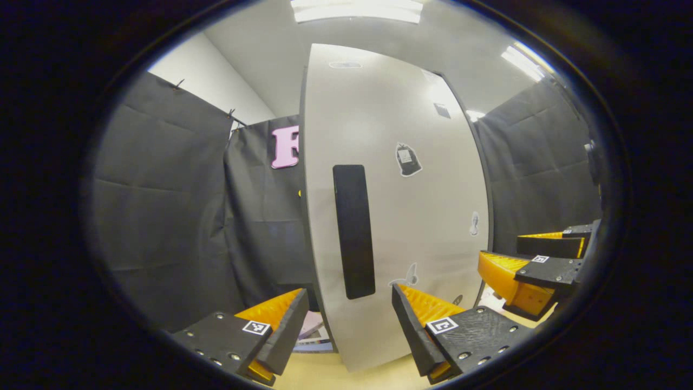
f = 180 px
camera to the spot at 254,101 distance pls
Give it in cm. Return JSON.
=> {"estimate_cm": 147.0}
Guess how far the spot at 282,155 is from the lens. Give it in cm. Return JSON.
=> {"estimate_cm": 86.2}
How far back from the lens is the spot at 263,147 in cm? Return JSON.
=> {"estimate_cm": 87.0}
Need to know the nearer one: the spot at 239,192 or the spot at 259,129. Return JSON.
=> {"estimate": "spot at 239,192"}
